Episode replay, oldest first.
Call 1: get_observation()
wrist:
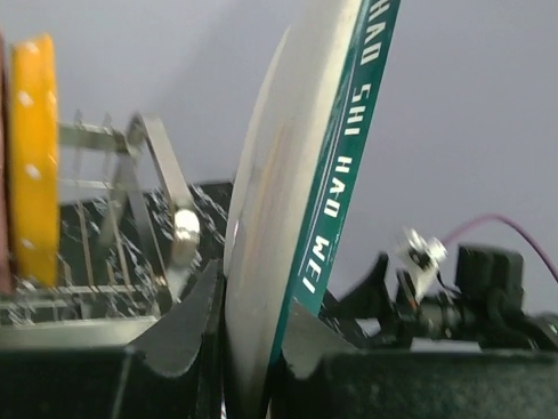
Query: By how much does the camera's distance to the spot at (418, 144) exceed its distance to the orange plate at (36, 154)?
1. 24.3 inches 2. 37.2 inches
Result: 1
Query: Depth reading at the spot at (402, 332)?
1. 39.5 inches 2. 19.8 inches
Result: 2
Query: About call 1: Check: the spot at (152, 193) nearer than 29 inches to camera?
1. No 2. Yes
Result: 1
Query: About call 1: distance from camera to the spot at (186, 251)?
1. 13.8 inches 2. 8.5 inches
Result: 1
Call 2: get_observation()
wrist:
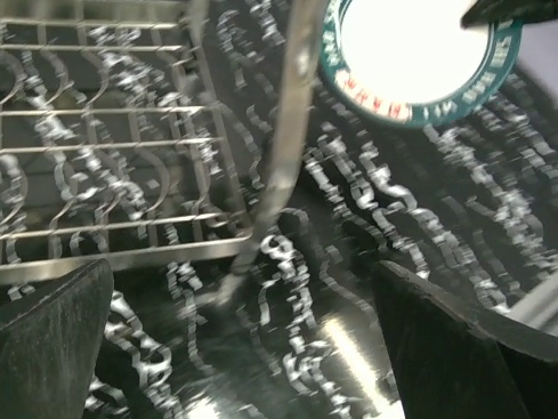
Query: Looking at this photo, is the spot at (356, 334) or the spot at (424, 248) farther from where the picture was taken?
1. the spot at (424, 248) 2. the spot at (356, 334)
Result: 1
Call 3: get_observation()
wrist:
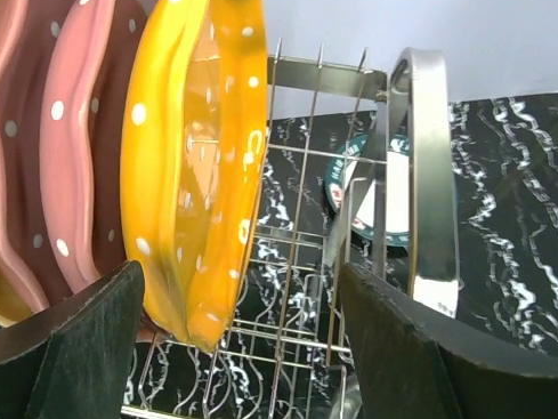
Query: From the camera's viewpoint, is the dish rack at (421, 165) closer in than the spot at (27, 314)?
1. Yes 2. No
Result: 2
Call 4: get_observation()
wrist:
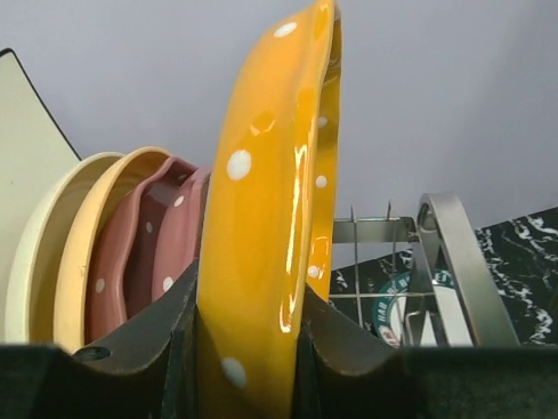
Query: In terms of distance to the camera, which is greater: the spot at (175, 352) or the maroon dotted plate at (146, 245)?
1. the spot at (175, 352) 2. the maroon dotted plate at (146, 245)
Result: 2
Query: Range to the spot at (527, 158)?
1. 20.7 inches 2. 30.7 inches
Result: 2
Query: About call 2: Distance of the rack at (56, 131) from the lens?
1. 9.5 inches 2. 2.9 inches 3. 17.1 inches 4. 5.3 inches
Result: 3
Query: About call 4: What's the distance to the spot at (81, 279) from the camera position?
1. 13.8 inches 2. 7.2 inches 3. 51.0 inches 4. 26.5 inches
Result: 2
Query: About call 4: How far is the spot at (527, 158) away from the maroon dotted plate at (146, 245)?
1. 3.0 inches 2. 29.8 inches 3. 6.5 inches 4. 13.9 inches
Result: 2
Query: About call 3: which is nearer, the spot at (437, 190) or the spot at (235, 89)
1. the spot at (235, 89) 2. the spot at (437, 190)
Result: 2
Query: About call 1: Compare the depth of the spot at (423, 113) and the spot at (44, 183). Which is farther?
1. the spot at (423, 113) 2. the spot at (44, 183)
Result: 1
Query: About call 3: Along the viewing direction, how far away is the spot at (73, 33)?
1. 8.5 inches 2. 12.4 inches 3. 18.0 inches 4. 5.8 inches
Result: 4
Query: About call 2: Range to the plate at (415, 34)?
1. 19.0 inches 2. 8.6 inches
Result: 1
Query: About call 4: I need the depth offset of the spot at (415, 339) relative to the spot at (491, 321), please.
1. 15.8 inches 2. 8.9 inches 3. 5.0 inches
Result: 2
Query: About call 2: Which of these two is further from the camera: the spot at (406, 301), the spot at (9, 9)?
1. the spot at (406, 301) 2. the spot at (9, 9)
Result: 2
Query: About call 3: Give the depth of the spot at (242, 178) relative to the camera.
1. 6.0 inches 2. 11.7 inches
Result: 2
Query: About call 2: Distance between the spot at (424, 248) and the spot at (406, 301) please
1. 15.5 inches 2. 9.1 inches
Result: 1
